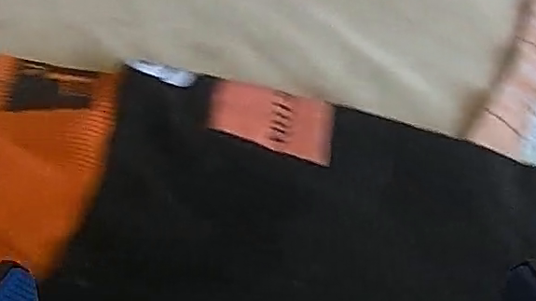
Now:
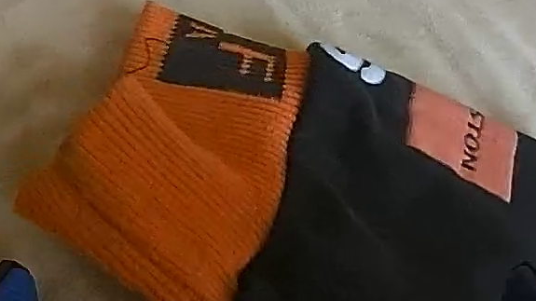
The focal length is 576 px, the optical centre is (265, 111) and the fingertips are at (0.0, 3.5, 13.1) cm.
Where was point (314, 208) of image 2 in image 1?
[129, 190]
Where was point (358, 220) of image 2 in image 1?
[171, 195]
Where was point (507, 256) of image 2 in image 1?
[325, 211]
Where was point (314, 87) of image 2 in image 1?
[125, 96]
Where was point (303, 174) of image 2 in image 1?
[118, 164]
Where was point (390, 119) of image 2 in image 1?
[195, 111]
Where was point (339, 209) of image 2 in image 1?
[153, 188]
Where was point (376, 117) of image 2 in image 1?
[183, 112]
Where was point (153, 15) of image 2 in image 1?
out of view
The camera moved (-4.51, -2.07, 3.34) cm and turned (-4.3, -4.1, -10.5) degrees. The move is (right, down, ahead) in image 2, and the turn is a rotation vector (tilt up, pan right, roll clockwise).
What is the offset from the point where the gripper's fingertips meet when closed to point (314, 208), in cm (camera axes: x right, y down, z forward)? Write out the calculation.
Same point in image 1: (129, 190)
Lens distortion: small
Corrected for the turn = (129, 190) rotated by (4.3, 4.1, 10.5) degrees = (164, 124)
Disparity in x = 164 - 314 = -150 px
Pixels from centre = 164 - 265 = -101 px
Depth = (focal length * move right - pixels from centre * move ahead) / disparity = (576 * (-4.51) - (-101) * 3.34) / (-150) = (-2597.76 - (-337.34)) / (-150) = -2260.42 / (-150) = 15.1 cm
Right of the camera = (x - centre x) * depth / focal length = (314 - 265) * 15.1 / 576 = 1.3 cm
Down from the camera = (y - centre y) * depth / focal length = (208 - 111) * 15.1 / 576 = 2.5 cm
From the fingertips = (right, down, depth) - fingertips = (1.3, 2.5, 15.1) - (0.0, 3.5, 13.1) = (1.3, -1.0, 2.0) cm
Between the fingers? no
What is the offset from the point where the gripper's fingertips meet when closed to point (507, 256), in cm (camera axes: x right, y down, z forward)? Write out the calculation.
Same point in image 1: (325, 211)
Lens distortion: too large to triangulate
Depth: about 15.5 cm
Right of the camera: about 7.1 cm
Down from the camera: about 4.3 cm
From the fingertips = (right, down, depth) - fingertips = (7.1, 4.3, 15.5) - (0.0, 3.5, 13.1) = (7.1, 0.8, 2.4) cm
Between the fingers? no
